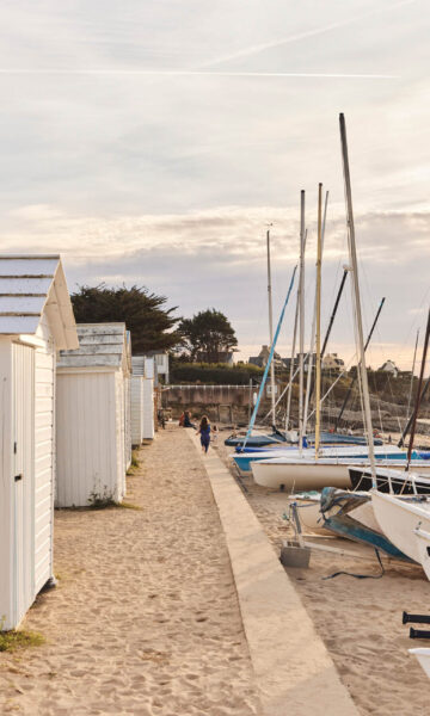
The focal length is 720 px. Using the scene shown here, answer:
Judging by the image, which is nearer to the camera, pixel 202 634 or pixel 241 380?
pixel 202 634

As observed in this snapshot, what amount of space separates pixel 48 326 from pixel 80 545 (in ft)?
13.3

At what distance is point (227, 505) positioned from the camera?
14.5 metres

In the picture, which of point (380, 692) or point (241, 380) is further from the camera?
point (241, 380)

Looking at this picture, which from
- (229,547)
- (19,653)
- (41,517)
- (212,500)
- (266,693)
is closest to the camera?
(266,693)

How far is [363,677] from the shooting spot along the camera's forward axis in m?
6.24

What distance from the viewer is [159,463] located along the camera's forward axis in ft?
78.8

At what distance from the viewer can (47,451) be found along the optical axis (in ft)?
27.2

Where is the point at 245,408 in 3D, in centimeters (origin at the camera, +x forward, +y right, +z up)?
(6341, 270, -449)

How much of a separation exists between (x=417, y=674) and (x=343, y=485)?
1374cm

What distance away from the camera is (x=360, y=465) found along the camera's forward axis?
18.3m

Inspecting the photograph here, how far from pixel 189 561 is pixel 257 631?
3.34m

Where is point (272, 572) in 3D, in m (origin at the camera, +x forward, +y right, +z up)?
(9.06, 0.73, -2.71)

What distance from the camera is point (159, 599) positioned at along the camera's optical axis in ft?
26.4

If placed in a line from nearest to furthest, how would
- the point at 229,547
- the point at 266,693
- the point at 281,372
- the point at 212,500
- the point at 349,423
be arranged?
1. the point at 266,693
2. the point at 229,547
3. the point at 212,500
4. the point at 349,423
5. the point at 281,372

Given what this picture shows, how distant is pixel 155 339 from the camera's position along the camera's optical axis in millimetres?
67625

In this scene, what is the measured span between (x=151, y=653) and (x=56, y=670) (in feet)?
2.79

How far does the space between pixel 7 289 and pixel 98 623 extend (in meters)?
3.46

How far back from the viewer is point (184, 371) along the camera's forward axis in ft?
243

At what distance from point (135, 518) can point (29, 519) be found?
633 centimetres

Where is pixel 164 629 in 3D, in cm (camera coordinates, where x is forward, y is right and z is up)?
(703, -50, -267)

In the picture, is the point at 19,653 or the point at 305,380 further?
the point at 305,380

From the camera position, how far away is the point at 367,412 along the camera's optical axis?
13.5m
